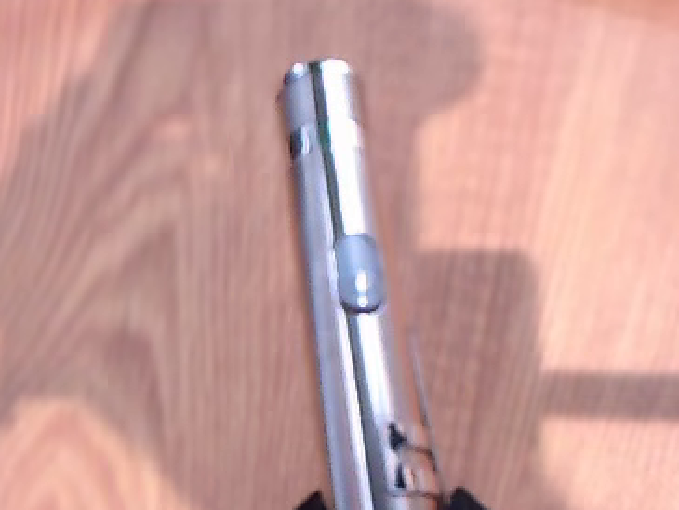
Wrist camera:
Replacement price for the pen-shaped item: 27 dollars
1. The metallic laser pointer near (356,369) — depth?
121 mm
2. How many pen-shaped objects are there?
There is one pen-shaped object.
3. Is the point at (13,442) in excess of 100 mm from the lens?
Yep
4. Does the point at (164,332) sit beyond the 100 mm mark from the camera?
Yep
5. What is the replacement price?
27 dollars
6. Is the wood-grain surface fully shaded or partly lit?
The surface is partly lit, with shadows across it.
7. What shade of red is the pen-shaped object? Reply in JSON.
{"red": false, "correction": "The pen-shaped object is silver, not red."}
